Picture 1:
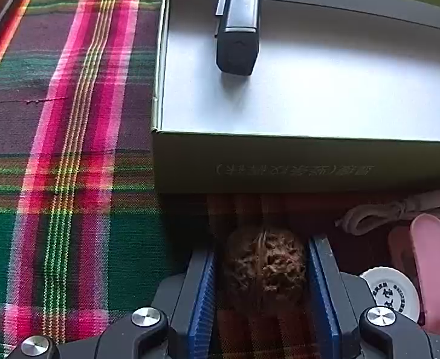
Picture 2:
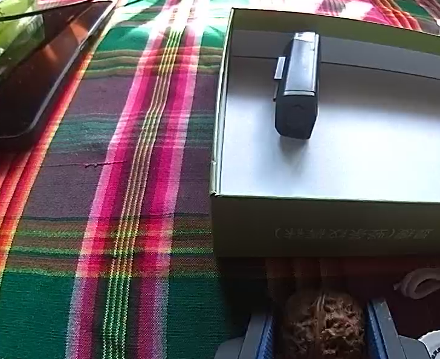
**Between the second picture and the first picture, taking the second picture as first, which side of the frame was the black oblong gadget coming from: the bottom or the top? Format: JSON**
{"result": "the bottom"}

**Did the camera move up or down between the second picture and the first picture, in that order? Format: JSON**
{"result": "down"}

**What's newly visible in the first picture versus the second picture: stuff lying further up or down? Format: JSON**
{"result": "down"}

